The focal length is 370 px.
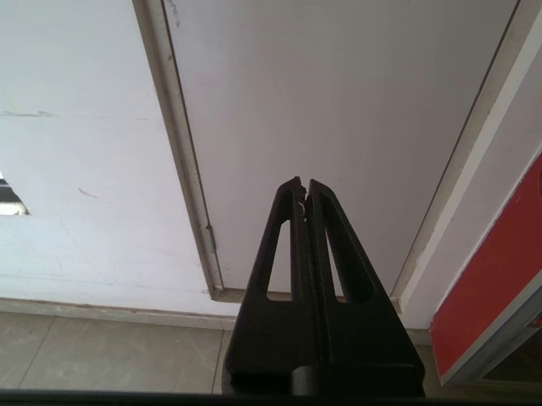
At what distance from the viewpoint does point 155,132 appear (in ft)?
2.232

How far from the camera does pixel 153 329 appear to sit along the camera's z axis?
122.7 cm

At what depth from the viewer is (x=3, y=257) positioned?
3.443 feet

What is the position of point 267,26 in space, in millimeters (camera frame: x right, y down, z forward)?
(-4, -268, 555)

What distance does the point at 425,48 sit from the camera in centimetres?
55.6

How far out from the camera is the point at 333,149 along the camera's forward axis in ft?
2.312

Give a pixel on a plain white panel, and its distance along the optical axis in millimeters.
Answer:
(332, 113), 649 millimeters

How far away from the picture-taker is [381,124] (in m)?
0.657

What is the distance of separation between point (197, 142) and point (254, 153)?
0.370 ft

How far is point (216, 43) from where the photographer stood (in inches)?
22.89

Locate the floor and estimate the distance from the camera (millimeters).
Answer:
(51, 349), 1186 millimeters

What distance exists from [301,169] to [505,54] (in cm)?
38.4

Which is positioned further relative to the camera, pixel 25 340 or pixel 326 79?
pixel 25 340

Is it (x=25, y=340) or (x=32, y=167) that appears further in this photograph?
(x=25, y=340)

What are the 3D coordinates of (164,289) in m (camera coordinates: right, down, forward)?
(-0.316, 0.257, 1.090)

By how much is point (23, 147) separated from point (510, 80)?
89.2 cm

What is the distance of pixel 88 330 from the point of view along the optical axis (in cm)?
123.0

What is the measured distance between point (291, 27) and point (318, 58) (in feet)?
0.210

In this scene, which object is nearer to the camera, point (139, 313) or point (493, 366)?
point (493, 366)
